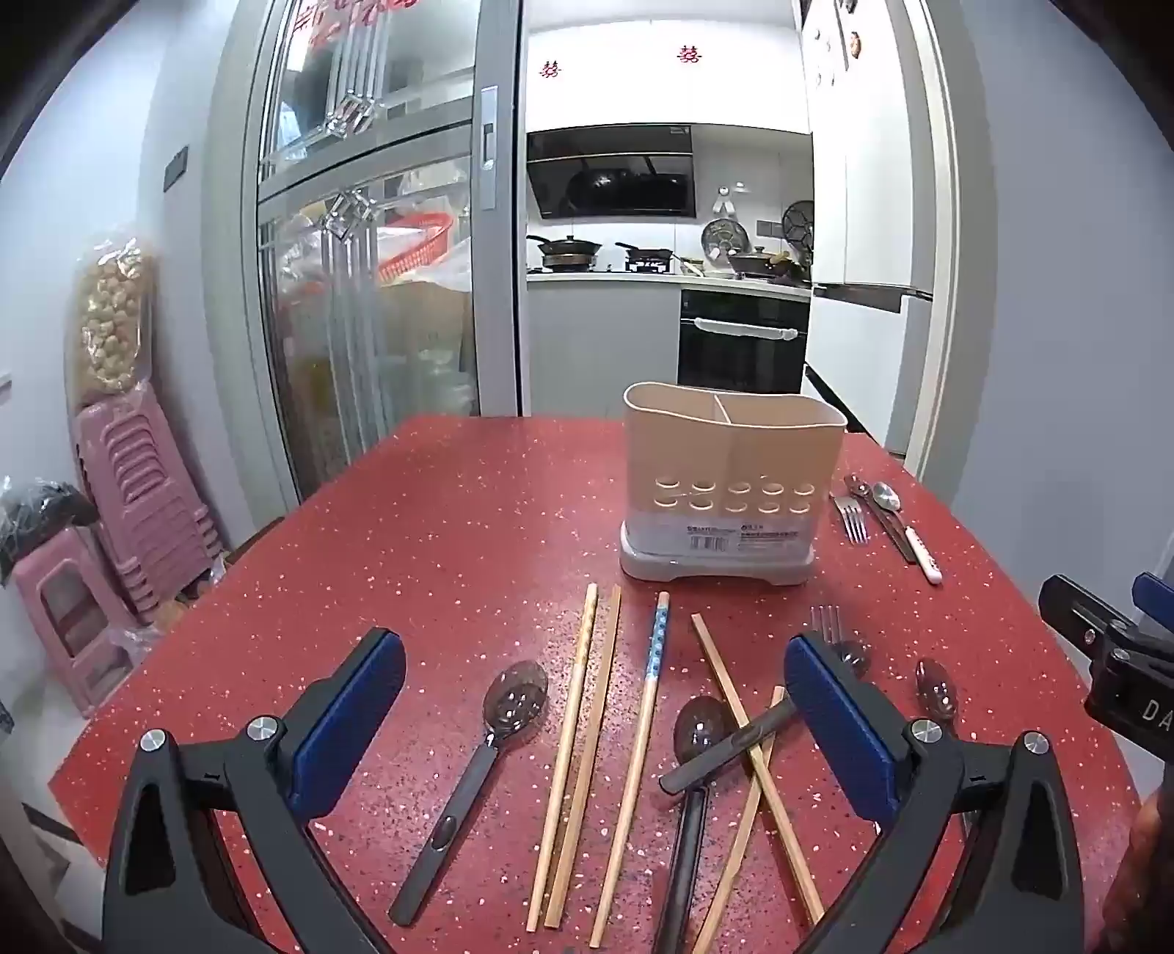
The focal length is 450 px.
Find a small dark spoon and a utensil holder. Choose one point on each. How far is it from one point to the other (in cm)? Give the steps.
Small dark spoon: at (853, 650), depth ≈ 24.5 cm
Utensil holder: at (727, 472), depth ≈ 28.8 cm
Difference in the image plane ≈ 13.9 cm
Depth difference = 28.8 − 24.5 = 4.3 cm
Straight-line distance = √(difference in the image plane² + depth difference²) = √(13.9² + 4.3²) = 14.5 cm
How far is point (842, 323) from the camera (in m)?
0.915
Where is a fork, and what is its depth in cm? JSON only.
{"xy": [850, 508], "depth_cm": 39.4}
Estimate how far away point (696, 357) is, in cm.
192.1
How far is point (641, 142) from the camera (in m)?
1.674
